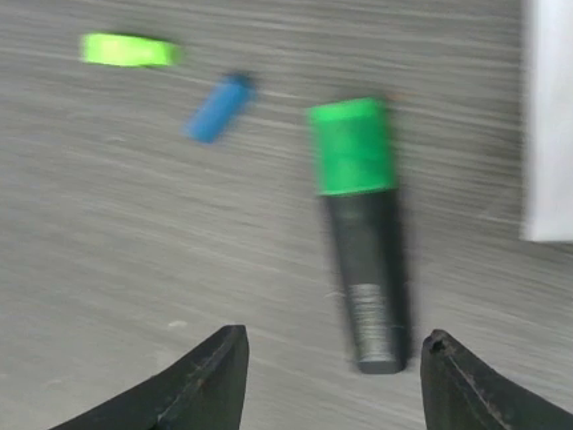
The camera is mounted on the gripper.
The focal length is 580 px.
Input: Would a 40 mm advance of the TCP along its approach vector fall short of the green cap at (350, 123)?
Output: Yes
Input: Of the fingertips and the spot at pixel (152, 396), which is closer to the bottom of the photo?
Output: The spot at pixel (152, 396) is nearer the bottom of the photo than the fingertips.
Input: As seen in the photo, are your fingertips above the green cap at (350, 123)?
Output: No.
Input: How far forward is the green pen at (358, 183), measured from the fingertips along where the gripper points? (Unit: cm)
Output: Still 8 cm.
